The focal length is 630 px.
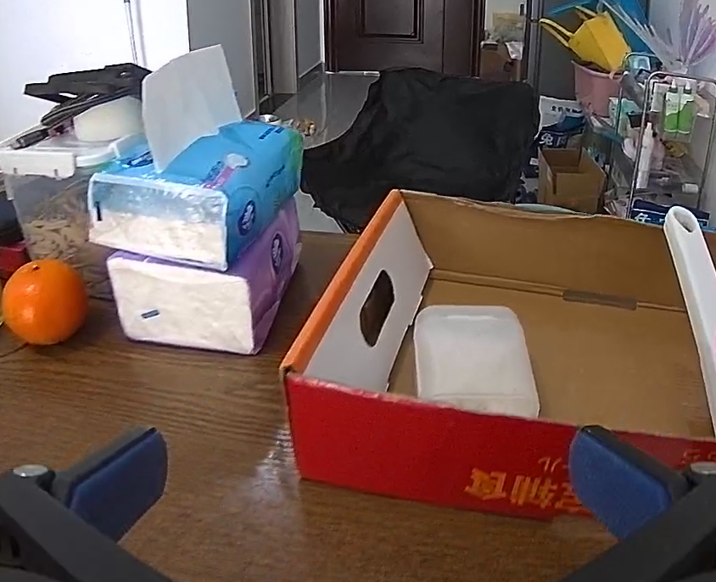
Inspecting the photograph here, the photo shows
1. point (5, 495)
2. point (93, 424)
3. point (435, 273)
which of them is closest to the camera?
point (5, 495)

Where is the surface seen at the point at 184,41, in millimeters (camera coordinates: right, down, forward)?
(-740, -1054, 2475)

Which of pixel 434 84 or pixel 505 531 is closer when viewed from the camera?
pixel 505 531

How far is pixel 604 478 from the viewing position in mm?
118

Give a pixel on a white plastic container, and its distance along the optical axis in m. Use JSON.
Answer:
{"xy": [473, 357], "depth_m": 0.337}

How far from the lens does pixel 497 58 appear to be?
3906 millimetres

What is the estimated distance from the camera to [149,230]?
37.6 centimetres

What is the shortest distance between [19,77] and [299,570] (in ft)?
10.284

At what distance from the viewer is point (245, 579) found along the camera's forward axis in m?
0.264

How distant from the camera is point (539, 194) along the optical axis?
2296 mm

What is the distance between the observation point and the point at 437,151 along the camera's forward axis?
164.0 cm

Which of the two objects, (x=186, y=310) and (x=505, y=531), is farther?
(x=186, y=310)

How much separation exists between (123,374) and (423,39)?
173.58 inches

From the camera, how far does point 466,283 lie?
48.1 centimetres

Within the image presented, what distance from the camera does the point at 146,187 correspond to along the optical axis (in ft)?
1.191

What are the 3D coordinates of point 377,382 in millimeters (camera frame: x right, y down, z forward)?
(11, 53, 364)

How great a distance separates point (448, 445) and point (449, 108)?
1.462m

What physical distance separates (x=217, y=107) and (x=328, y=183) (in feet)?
3.677
